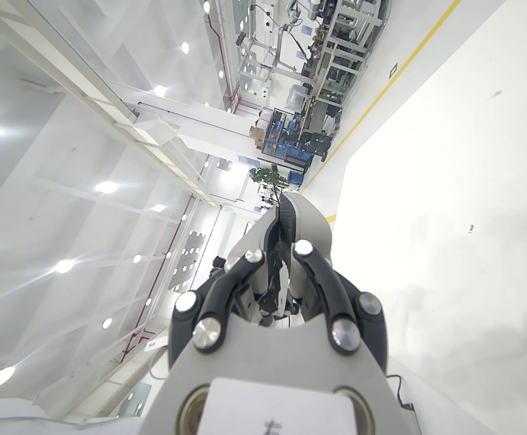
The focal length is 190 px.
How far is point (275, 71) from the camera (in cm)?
393.6
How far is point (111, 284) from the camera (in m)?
5.116
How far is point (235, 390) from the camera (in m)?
0.048
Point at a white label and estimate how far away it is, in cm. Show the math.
Location: (236, 407)
Edges: (205, 406), (352, 406)
Span in the image = 352 − 205 = 147 px
Real span ≈ 3.6 cm
Depth = focal length × real span ÷ span in the image = 190 × 3.6 ÷ 147 = 4.7 cm
